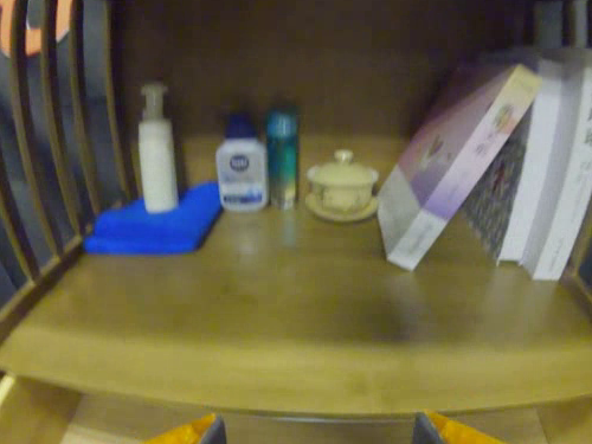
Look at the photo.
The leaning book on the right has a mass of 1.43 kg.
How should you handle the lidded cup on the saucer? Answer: Gently, keeping it upright and the lid on.
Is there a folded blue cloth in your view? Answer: Yes, there is a folded blue cloth on the left.
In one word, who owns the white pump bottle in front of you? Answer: Unknown
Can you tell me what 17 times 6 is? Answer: 17 times 6 is 102.
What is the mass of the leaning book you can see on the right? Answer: The leaning book has a mass of 1.43 kg.
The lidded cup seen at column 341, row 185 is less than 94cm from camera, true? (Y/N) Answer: Y
